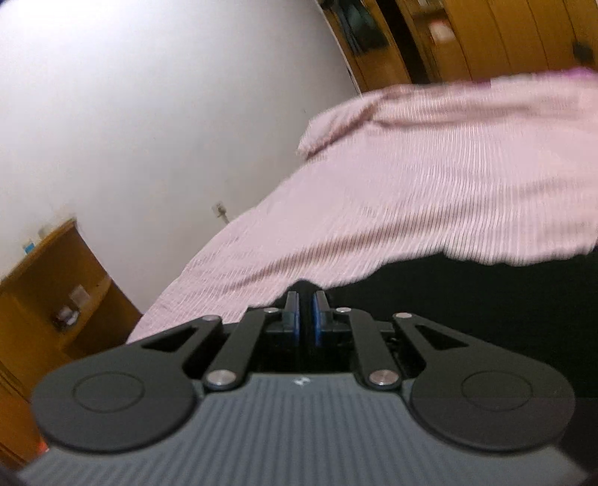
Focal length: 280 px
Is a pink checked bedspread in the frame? Yes
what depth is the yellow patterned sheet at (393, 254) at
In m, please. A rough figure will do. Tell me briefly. The camera can't see the yellow patterned sheet from here.
